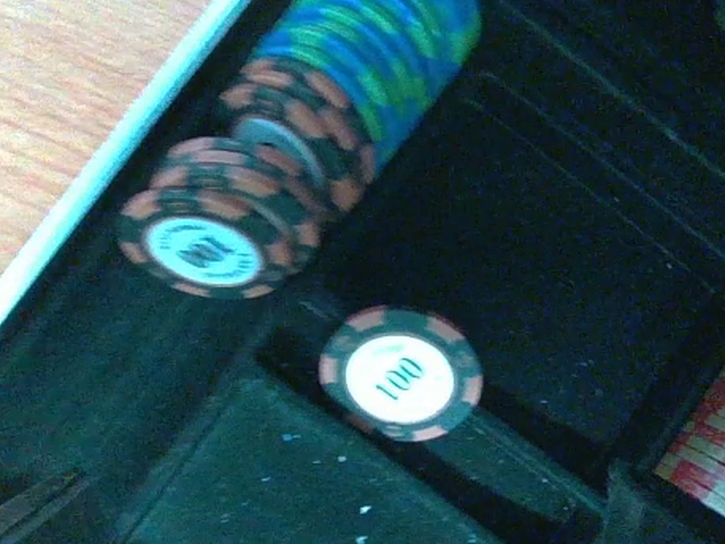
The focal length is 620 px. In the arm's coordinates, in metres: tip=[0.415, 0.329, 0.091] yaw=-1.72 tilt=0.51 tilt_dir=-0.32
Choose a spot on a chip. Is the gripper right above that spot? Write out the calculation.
Chip: pixel (398, 368)
Going straight down, the gripper lands at: (333, 426)
Gap right in the picture ≈ 0.016 m
Gap up in the picture ≈ 0.016 m
Picture right, in the arm's axes = (cos(yaw), sin(yaw)) = (cos(-1.72), sin(-1.72)) = (-0.149, -0.989)
Picture up, in the arm's axes = (-sin(yaw), cos(yaw)) = (0.989, -0.149)
Move = gap right * picture right + gap up * picture up = 0.016 * (-0.149, -0.989) + 0.016 * (0.989, -0.149) = (0.013, -0.018) m
New position = tip + move = (0.415, 0.329) + (0.013, -0.018) = (0.428, 0.311) m
Length of the move = sqrt(0.013^2 + (-0.018)^2) = 0.022 m
Lined up (within 0.02 m)? 0.022 >= 0.02, so no
